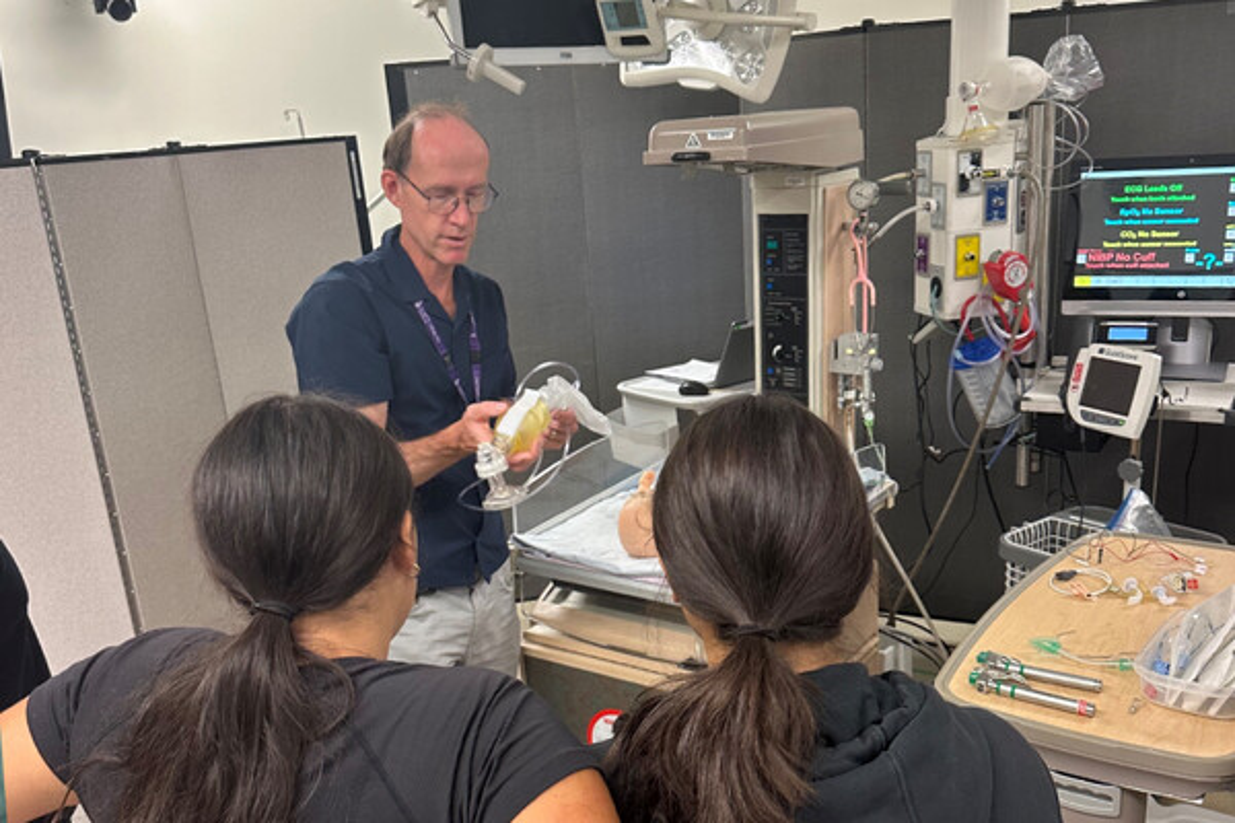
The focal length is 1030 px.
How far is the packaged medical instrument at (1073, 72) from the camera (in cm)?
286.3
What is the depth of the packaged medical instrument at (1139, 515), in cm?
220.5
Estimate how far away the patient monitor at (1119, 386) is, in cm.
253.7
